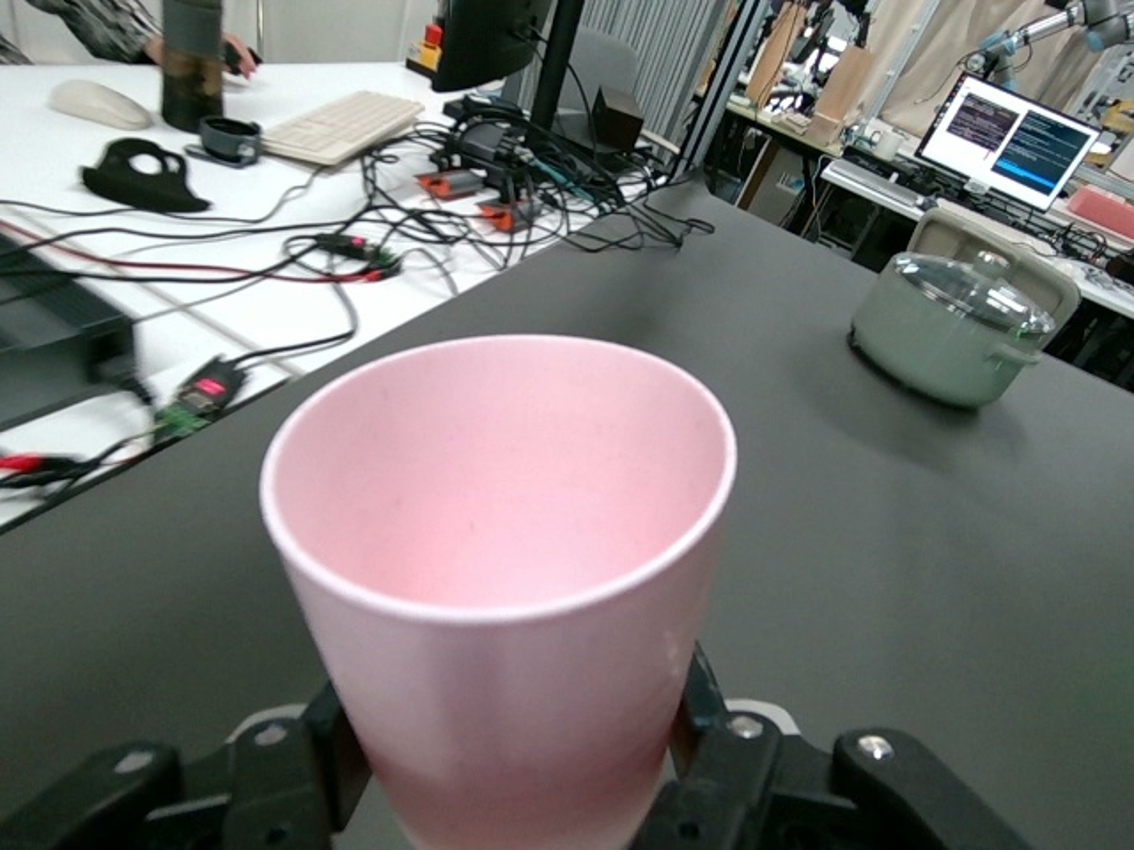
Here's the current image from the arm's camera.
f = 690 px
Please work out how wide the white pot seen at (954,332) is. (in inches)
9 in
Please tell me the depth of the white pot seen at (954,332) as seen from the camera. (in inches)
36 in
